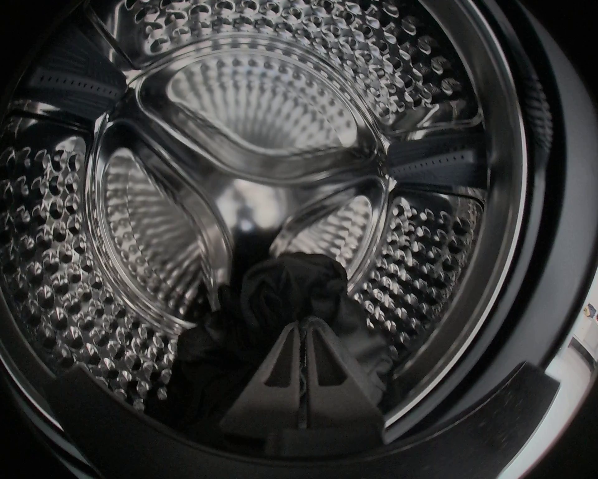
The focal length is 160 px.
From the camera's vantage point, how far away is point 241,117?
16.9 centimetres

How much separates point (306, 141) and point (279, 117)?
0.051m

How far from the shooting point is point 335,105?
0.217 m

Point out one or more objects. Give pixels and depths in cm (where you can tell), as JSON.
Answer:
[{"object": "drum", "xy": [261, 125], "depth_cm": 18.0}, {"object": "dark garment", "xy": [280, 293]}]

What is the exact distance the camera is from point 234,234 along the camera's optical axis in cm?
18.1

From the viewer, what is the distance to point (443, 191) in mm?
179

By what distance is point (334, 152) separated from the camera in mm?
223

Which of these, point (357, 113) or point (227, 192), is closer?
point (227, 192)

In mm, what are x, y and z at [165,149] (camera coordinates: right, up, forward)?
(-152, 104, 139)

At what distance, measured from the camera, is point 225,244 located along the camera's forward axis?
0.181 metres

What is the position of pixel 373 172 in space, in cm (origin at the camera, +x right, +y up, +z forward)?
(13.5, 11.7, 25.8)

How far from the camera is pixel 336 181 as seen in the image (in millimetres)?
227

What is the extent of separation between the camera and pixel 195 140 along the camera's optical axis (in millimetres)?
147

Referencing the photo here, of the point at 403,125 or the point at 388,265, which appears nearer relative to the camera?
the point at 403,125

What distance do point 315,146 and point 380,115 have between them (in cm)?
12.5

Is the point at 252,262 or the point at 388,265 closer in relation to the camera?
the point at 252,262

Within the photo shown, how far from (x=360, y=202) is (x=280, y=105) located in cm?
20.5

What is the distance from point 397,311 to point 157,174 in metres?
0.392
